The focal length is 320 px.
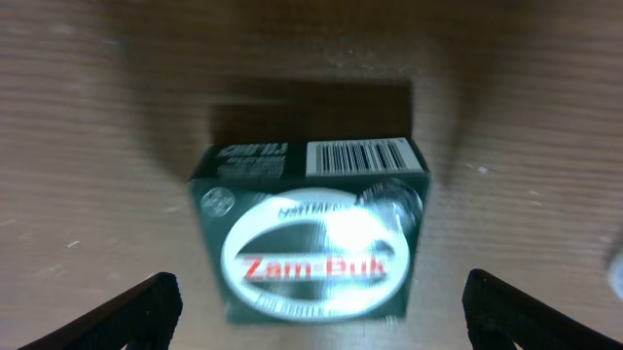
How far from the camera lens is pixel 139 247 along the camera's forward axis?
0.413ft

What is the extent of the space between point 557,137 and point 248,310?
0.375 feet

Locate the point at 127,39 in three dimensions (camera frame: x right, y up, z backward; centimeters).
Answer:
(-5.0, 3.6, -8.3)

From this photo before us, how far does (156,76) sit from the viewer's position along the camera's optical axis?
89 mm

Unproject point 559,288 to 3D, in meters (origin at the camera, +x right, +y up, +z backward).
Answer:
(0.109, -0.050, -0.139)

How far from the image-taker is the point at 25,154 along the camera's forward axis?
103mm

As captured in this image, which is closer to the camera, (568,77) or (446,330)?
(568,77)

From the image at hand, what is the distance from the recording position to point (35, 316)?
153 millimetres

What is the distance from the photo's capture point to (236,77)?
0.09m

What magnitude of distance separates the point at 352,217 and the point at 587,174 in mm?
87

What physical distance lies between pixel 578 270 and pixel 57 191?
8.16 inches

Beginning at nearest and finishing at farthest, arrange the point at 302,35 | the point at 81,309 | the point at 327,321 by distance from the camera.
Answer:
the point at 302,35 < the point at 327,321 < the point at 81,309

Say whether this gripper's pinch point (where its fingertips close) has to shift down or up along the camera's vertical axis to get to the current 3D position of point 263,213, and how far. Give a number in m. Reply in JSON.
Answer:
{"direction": "up", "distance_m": 0.024}

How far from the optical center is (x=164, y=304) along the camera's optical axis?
89mm

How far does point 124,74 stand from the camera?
0.09 meters

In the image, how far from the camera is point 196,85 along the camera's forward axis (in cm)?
9.0

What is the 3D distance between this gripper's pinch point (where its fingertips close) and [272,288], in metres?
0.01

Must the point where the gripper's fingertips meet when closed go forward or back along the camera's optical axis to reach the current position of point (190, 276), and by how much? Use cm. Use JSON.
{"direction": "forward", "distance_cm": 4.0}

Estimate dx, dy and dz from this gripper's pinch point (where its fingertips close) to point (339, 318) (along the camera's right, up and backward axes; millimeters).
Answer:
(10, -16, -14)

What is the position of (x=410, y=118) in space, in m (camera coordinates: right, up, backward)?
(0.029, 0.017, -0.095)

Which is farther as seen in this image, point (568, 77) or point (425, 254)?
point (425, 254)

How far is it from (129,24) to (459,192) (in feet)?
0.37

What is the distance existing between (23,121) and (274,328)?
130mm

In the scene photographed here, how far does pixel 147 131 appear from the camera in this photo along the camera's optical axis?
0.322 ft

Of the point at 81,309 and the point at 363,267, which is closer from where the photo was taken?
the point at 363,267

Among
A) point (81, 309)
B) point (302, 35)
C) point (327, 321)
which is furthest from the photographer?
point (81, 309)

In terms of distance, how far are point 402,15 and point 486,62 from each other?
0.03 meters
